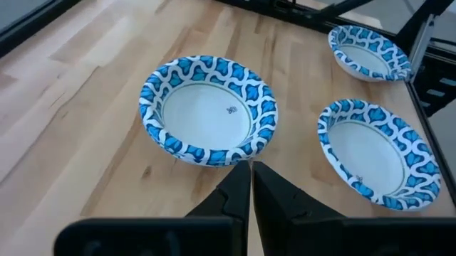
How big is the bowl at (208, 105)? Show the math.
Actual size ≈ 17.5 cm
Edges: (140, 110), (277, 110)
Apparent size = 277 - 140 = 137 px
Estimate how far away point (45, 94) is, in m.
0.321
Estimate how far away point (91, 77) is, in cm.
35.4
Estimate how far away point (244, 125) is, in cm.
34.2
